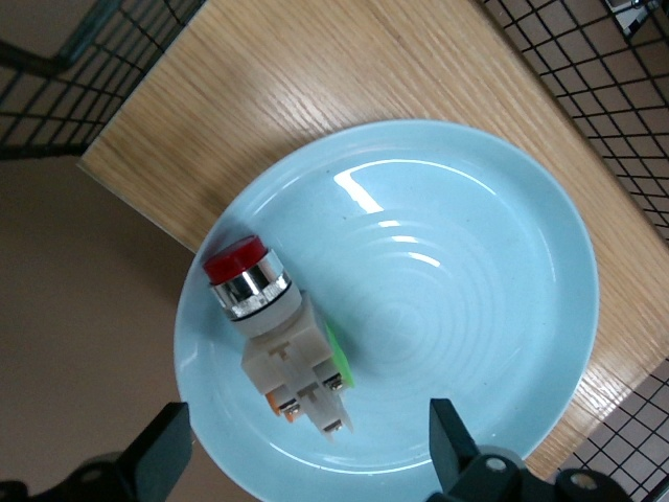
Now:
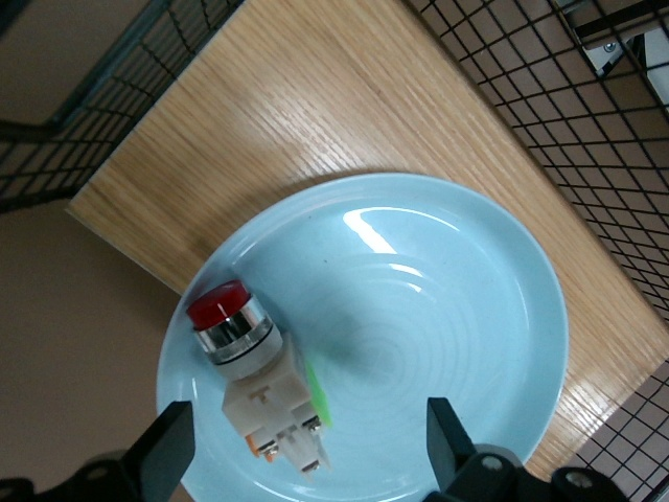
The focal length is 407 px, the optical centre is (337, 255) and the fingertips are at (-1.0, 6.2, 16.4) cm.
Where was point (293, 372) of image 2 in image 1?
[313, 328]
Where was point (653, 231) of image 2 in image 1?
out of view
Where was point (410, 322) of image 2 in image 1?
[431, 283]
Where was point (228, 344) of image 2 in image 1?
[246, 299]
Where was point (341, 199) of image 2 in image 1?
[360, 150]
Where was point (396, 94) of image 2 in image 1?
[417, 40]
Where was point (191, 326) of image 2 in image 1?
[208, 282]
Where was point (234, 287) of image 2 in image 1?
[251, 240]
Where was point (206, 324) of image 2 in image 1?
[223, 278]
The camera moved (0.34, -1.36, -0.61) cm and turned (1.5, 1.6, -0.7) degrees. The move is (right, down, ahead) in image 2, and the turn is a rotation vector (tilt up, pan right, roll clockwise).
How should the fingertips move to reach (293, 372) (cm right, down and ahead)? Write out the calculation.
Match in image 1: (313, 328)
Lens distortion: small
Corrected for the turn = (313, 328) rotated by (-1.5, -1.6, 0.7) degrees = (300, 339)
Disparity in y = 339 - 372 = -33 px
Pixels from centre = 339 - 255 = 84 px
Depth = (focal length * move down - pixels from centre * move ahead) / disparity = (407 * (-1.36) - 84 * (-0.61)) / (-33) = (-553.52 - (-51.24)) / (-33) = -502.28 / (-33) = 15.2 cm
Right of the camera = (x - centre x) * depth / focal length = (293 - 337) * 15.2 / 407 = -1.6 cm
Down from the camera = (y - centre y) * depth / focal length = (372 - 255) * 15.2 / 407 = 4.4 cm
Offset = (right, down, depth) - fingertips = (-1.6, 4.4, 15.2) - (-1.0, 6.2, 16.4) = (-0.6, -1.8, -1.2) cm
Would closing now pinch that exact spot? no
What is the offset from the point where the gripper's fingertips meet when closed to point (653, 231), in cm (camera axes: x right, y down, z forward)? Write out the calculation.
Match in image 1: out of view, so can't triangulate
Estimated depth ≈ 17.1 cm
Right of the camera ≈ 13.5 cm
Down from the camera ≈ -1.0 cm
Offset = (right, down, depth) - fingertips = (13.5, -1.0, 17.1) - (-1.0, 6.2, 16.4) = (14.5, -7.2, 0.7) cm
Would closing now pinch that exact spot? no
